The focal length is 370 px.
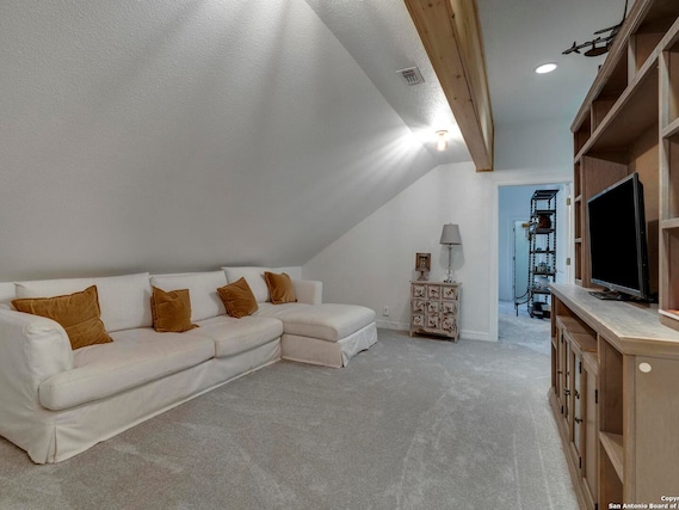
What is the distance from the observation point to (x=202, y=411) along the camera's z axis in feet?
8.05

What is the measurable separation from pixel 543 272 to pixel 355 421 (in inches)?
209

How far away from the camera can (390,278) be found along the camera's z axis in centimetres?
519

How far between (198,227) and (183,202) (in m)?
0.47

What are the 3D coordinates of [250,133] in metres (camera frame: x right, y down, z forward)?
(-0.63, -0.86, 2.56)

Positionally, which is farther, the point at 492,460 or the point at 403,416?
the point at 403,416

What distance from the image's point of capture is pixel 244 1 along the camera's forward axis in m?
1.74

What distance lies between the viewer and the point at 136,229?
111 inches

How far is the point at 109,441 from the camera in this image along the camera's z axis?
2.06m

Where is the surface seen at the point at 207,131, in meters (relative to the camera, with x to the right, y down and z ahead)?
(-0.86, -0.80, 2.34)

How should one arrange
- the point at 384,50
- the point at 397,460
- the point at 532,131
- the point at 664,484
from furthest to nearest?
the point at 532,131, the point at 384,50, the point at 397,460, the point at 664,484

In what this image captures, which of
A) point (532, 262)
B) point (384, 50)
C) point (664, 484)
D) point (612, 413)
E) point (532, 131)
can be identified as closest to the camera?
point (664, 484)

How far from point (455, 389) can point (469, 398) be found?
17 centimetres

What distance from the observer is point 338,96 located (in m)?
2.67

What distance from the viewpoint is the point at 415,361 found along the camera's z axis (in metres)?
3.67

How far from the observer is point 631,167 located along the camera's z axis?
2.21 m

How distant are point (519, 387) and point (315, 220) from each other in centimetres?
275

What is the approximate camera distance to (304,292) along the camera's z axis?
15.1 ft

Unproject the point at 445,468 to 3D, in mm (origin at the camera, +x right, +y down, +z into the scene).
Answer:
(535, 1078, 1864)

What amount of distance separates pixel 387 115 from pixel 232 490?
9.50 ft

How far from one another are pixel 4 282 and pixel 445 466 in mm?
3097

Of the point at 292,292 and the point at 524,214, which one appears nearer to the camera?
the point at 292,292

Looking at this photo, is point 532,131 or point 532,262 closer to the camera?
point 532,131
